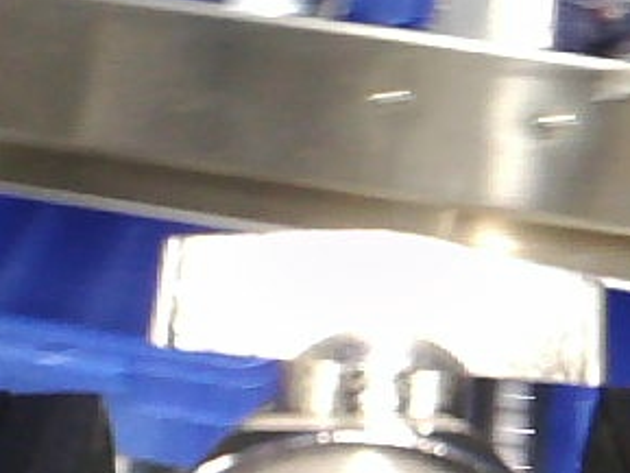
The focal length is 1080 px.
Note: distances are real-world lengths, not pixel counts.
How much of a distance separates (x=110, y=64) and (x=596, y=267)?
0.633 ft

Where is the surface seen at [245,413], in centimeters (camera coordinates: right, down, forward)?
(-5.2, 13.3, 81.2)

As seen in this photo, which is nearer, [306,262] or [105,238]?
[306,262]

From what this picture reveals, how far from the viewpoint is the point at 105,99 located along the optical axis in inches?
15.34

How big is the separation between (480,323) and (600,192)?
0.24 metres

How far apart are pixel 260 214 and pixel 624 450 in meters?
0.31

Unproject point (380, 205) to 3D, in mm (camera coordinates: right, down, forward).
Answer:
(24, -11, 395)

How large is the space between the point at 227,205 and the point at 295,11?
82 mm

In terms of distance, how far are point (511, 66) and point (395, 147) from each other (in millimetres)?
51

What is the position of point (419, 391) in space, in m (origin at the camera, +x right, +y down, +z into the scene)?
(0.011, 0.017, 0.114)

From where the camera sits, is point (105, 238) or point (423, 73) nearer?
point (423, 73)

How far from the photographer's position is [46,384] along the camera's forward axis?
2.615 feet

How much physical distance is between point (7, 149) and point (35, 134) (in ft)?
0.05

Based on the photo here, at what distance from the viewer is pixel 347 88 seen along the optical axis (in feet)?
1.22

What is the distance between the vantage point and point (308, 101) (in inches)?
14.80

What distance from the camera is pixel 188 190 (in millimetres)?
410

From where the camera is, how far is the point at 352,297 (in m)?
0.15

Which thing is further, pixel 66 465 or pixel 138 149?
pixel 138 149

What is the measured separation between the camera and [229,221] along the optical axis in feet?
1.37

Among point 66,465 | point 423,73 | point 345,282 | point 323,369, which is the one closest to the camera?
point 66,465

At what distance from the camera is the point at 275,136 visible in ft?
1.27

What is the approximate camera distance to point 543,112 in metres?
0.36

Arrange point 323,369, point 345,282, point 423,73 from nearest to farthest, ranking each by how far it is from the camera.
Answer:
point 323,369, point 345,282, point 423,73
